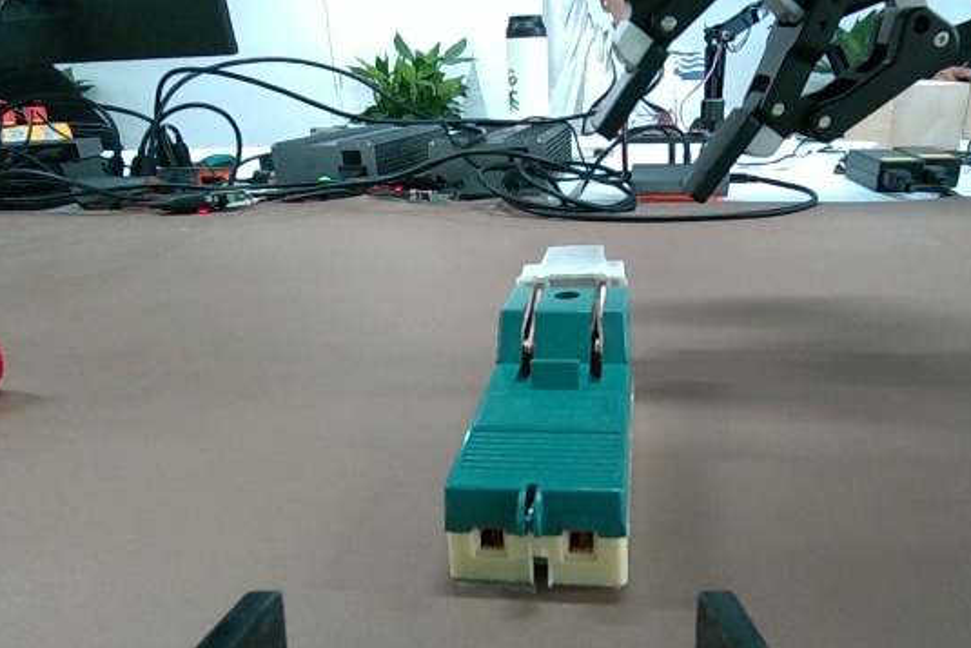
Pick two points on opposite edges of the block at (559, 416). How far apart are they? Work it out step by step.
Real span: about 4.3 cm
Edges: (474, 414), (630, 418)
Apparent span = sqrt((630 - 474)^2 + (418 - 414)^2) = 156 px
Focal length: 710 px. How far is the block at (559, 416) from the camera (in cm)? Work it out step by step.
Depth = focal length * real span / apparent span = 710 * 4.3 / 156 = 19.6 cm
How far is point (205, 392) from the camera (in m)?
0.29
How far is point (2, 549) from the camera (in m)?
0.20
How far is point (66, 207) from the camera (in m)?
0.76
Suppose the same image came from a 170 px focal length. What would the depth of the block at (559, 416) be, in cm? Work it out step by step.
Depth = focal length * real span / apparent span = 170 * 4.3 / 156 = 4.7 cm
